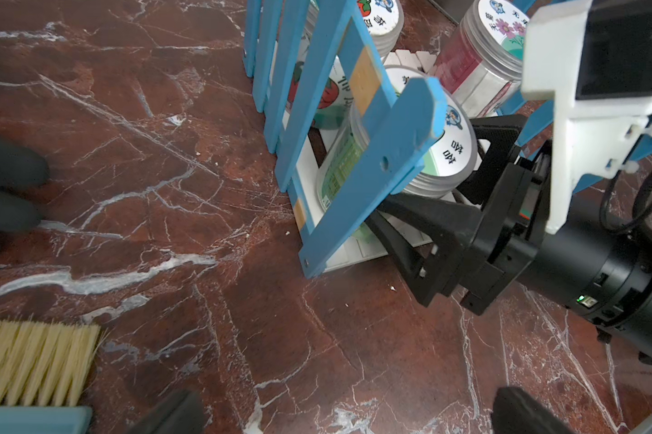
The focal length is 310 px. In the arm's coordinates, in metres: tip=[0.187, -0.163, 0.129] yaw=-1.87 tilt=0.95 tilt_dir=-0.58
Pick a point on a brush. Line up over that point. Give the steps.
Brush: at (7, 362)
Spot straight below the gripper: (278, 392)
Gap right in the image ≈ -0.141 m
Gap up in the image ≈ 0.015 m
Image right, in the arm's axes = (cos(yaw), sin(yaw)) = (cos(-1.87), sin(-1.87)) = (-0.295, -0.956)
Image up, in the arm's axes = (-sin(yaw), cos(yaw)) = (0.956, -0.295)
Move = gap right * image right + gap up * image up = -0.141 * (-0.295, -0.956) + 0.015 * (0.956, -0.295) = (0.056, 0.130) m
New position = tip + move = (0.187, -0.163) + (0.056, 0.130) = (0.243, -0.033) m
Length of the move = sqrt(0.056^2 + 0.130^2) = 0.142 m
Lined up already (within 0.02 m)? 0.142 >= 0.02, so no
